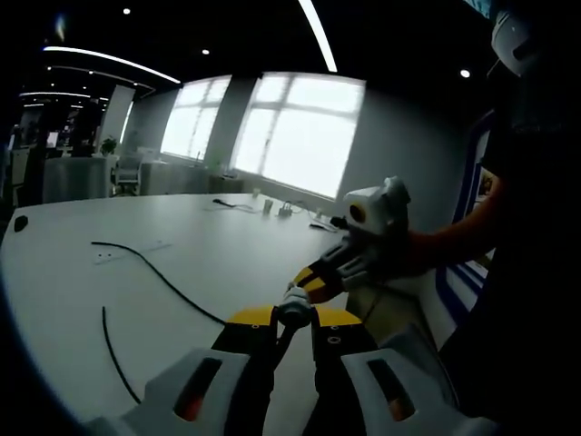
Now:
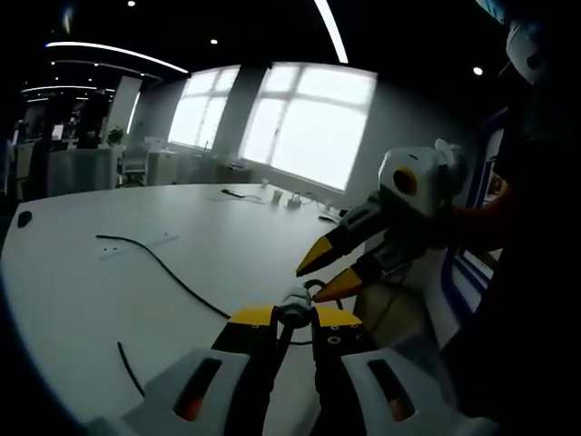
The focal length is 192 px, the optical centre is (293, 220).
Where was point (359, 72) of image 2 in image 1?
[348, 80]
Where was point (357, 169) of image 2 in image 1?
[347, 177]
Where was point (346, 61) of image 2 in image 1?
[335, 69]
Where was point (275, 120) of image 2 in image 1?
[266, 130]
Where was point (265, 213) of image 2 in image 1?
[257, 221]
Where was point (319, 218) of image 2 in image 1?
[310, 226]
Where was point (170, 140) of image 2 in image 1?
[162, 150]
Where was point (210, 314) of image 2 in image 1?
[201, 318]
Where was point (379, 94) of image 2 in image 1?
[367, 102]
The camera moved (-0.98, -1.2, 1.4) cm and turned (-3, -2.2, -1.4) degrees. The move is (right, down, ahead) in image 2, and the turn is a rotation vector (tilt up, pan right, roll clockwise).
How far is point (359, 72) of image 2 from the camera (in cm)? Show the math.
Same point in image 1: (348, 80)
Lens distortion: too large to triangulate
Estimated depth ≈ 204.9 cm
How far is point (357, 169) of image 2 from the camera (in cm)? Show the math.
Same point in image 1: (347, 177)
Lens distortion: small
Without the rotation = (347, 177) rotated by (3, 2.2, 1.4) degrees = (357, 167)
Parallax in y = 167 - 169 = -2 px, too small to triangulate
Estimated depth ≈ 231.4 cm
